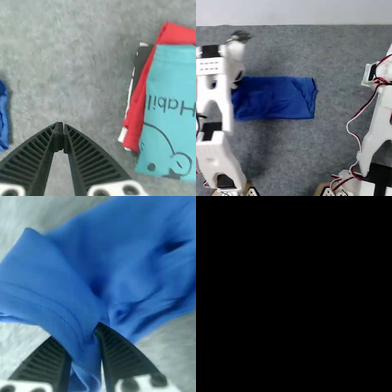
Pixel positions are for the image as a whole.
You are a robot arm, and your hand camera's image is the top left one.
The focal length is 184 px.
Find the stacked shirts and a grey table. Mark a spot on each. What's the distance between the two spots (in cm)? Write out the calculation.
Stacked shirts: at (169, 110), depth ~ 22.6 cm
Grey table: at (63, 49), depth ~ 30.3 cm
Gap across the image ~ 16.5 cm
Depth gap = 30.3 - 22.6 = 7.7 cm
Total distance = sqrt(gap across the image**2 + depth gap**2) = sqrt(16.5**2 + 7.7**2) = 18.2 cm
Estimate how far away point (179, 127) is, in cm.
22.5
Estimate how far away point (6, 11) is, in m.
0.312
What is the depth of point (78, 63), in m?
0.300
